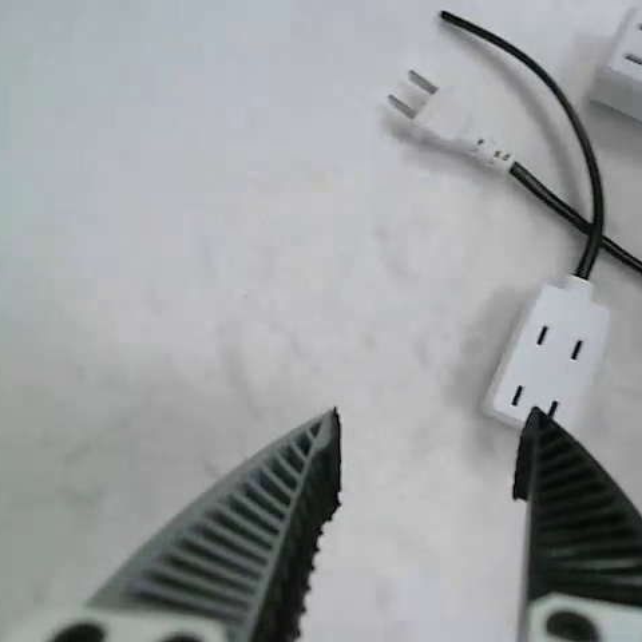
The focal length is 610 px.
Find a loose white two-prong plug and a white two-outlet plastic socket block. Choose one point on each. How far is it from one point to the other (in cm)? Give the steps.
Loose white two-prong plug: at (447, 117), depth ~ 20.2 cm
White two-outlet plastic socket block: at (550, 351), depth ~ 18.9 cm
Offset in the image plane ~ 8.2 cm
Depth offset = 20.2 - 18.9 = 1.3 cm
Straight-line distance = sqrt(offset in the image plane**2 + depth offset**2) = sqrt(8.2**2 + 1.3**2) = 8.3 cm
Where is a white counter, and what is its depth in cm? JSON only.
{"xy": [149, 242], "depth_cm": 21.3}
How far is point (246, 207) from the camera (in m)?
0.21
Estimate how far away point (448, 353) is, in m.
0.20
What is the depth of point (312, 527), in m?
0.11
